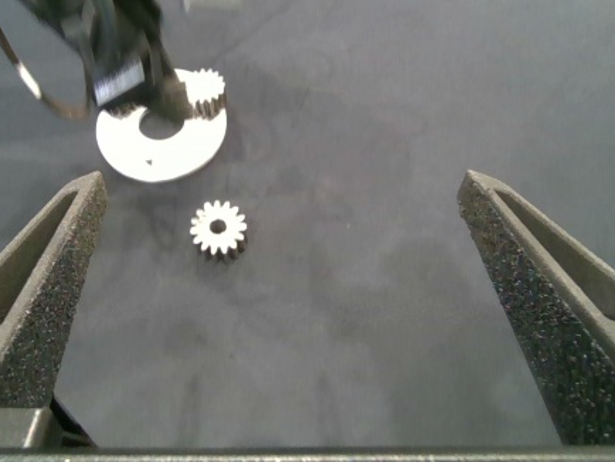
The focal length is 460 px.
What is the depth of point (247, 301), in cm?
41.4
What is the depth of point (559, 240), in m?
0.095
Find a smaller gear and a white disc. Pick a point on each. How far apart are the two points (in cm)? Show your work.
Smaller gear: at (220, 221), depth ≈ 43.3 cm
White disc: at (150, 159), depth ≈ 46.9 cm
Difference in the image plane ≈ 9.5 cm
Depth difference = 46.9 - 43.3 = 3.6 cm
Straight-line distance = √(difference in the image plane² + depth difference²) = √(9.5² + 3.6²) = 10.2 cm
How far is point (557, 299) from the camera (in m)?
0.085
